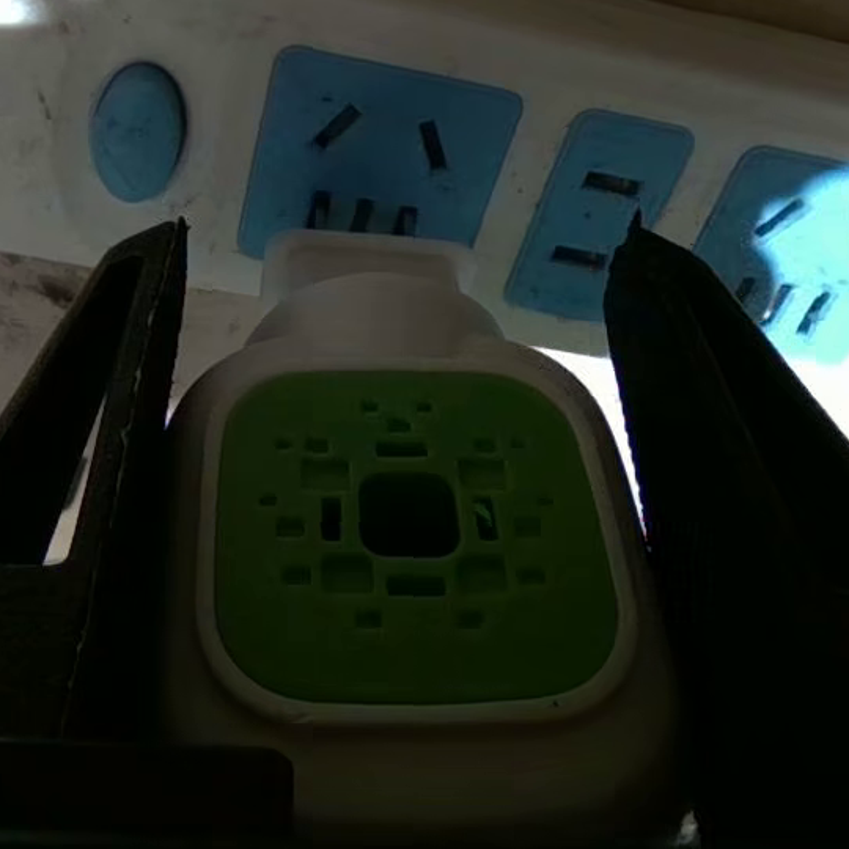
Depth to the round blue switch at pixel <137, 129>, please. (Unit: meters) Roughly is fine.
0.14 meters
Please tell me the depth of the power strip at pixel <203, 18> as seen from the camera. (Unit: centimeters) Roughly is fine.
13 centimeters
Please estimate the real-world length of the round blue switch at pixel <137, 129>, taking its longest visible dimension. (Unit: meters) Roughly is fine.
0.02 meters
